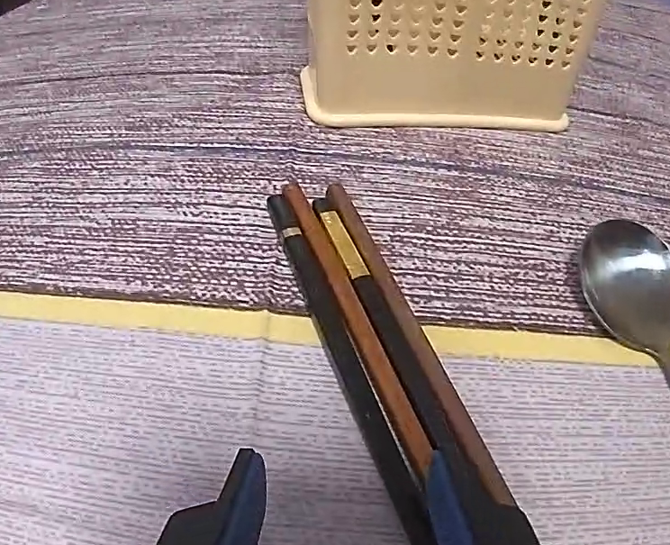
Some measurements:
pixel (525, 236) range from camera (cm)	20.1
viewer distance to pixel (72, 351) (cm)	15.5
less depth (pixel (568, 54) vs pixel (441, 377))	pixel (441, 377)
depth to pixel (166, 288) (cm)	17.4
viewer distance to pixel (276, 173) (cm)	21.9
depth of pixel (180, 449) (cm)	13.6
